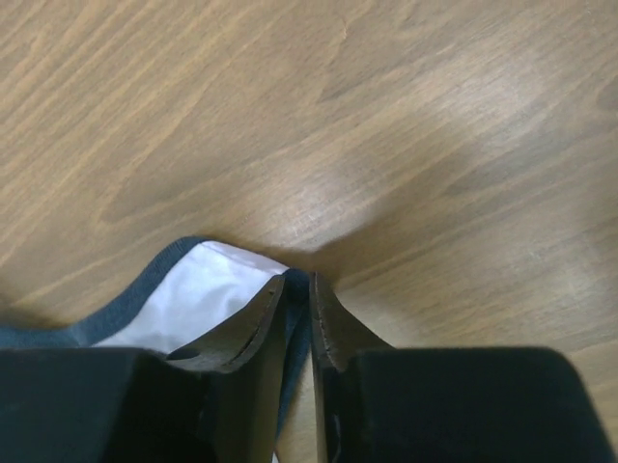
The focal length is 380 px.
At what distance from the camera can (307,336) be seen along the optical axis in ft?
0.557

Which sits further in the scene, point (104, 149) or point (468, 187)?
point (104, 149)

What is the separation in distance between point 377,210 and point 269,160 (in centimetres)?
5.2

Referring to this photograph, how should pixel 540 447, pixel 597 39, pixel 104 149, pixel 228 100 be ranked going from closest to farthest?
1. pixel 540 447
2. pixel 597 39
3. pixel 228 100
4. pixel 104 149

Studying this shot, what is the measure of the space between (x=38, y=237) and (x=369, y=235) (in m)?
0.191

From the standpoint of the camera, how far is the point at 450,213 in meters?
0.151

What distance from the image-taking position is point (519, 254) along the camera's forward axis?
147 millimetres

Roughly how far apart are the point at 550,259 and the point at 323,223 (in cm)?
9.0

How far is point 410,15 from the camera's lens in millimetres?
142

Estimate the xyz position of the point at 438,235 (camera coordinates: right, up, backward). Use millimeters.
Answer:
(52, -1, -154)

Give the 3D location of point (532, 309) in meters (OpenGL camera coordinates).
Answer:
(0.087, -0.030, -0.149)

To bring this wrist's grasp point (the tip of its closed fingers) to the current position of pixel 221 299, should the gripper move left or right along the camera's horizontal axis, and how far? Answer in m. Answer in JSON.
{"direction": "left", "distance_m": 0.035}

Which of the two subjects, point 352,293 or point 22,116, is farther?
point 22,116

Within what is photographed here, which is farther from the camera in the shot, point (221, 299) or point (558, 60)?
point (221, 299)

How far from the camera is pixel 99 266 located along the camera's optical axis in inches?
8.22

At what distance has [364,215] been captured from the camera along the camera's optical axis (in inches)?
6.35

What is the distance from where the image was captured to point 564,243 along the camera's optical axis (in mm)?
142

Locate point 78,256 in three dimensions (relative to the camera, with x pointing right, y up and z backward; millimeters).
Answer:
(-130, -12, -212)

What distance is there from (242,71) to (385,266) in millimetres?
104

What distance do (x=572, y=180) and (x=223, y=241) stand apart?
0.146 meters

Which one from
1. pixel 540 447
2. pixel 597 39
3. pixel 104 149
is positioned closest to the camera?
pixel 540 447

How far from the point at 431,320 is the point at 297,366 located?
0.064m

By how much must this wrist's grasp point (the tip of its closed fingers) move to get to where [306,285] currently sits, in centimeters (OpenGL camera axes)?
(0.3, -0.3, -1.8)

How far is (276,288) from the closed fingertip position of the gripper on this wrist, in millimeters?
24

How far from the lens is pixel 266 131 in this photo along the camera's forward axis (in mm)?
167

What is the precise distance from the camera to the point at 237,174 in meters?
0.174

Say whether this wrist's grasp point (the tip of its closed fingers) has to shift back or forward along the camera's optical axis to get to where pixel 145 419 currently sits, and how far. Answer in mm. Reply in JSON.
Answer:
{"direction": "back", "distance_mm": 114}
